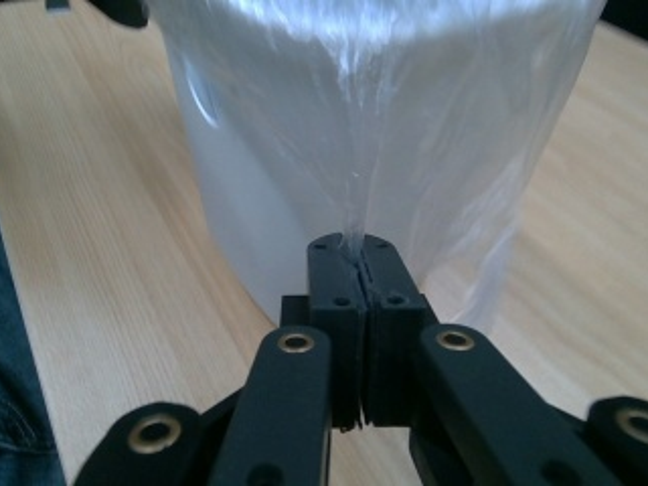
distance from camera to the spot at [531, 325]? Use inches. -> 9.2 in
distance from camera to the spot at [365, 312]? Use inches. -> 3.1 in
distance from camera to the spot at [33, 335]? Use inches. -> 8.1 in
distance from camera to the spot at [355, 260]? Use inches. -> 3.9 in
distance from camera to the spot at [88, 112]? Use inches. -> 12.5 in
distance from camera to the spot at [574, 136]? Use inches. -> 13.7 in
